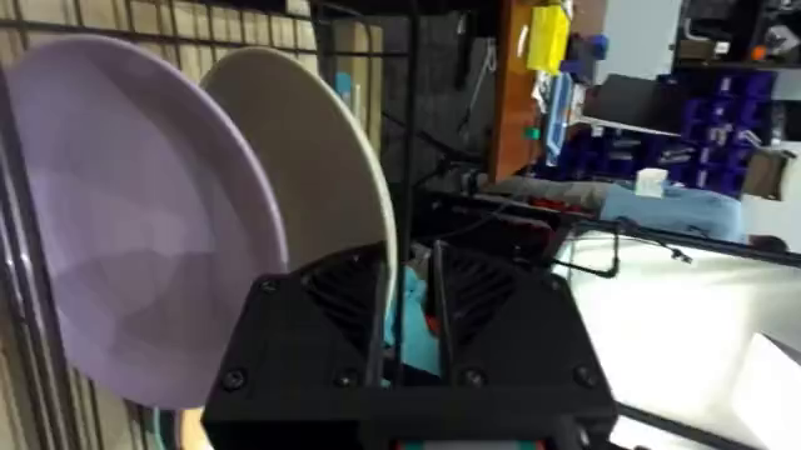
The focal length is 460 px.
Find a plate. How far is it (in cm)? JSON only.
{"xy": [159, 214], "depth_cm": 21.2}
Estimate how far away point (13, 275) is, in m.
0.240
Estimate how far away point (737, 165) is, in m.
4.666
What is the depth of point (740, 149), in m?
4.634
